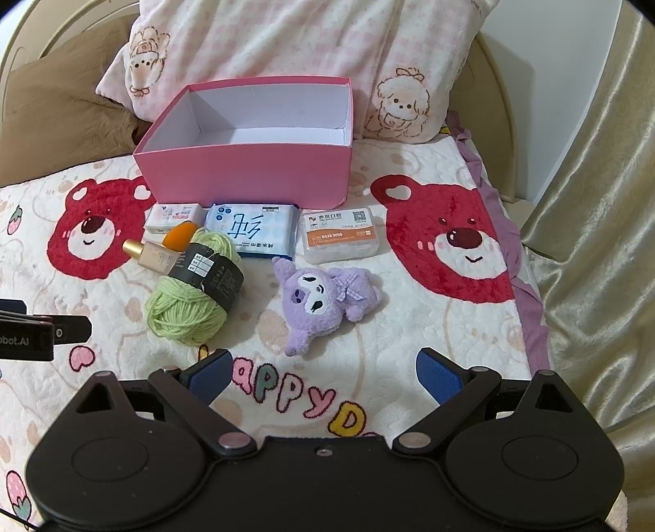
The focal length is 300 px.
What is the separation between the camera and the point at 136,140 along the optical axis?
0.45m

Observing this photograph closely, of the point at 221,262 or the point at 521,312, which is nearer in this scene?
the point at 221,262

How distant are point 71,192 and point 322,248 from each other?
51.5cm

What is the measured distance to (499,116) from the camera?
55.8 cm

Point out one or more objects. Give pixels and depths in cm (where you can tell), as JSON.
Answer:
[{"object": "purple plush toy", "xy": [319, 303], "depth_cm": 29.4}, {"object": "clear floss box", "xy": [339, 235]}]

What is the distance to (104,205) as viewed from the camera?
400mm

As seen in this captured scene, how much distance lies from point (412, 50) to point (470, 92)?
0.24 metres

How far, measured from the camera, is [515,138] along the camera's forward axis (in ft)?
1.96

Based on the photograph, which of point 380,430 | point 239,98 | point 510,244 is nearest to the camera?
point 380,430

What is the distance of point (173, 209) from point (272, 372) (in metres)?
0.27

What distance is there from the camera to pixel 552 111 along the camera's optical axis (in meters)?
0.55

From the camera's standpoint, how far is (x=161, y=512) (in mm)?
34

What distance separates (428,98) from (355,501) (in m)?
0.54

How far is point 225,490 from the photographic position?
43mm

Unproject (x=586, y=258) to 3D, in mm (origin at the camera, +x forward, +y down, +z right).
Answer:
(484, -55, 572)

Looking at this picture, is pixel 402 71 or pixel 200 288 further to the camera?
pixel 402 71

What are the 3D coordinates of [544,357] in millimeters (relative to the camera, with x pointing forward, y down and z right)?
(292, 90, 266)

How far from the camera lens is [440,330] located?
0.32 metres
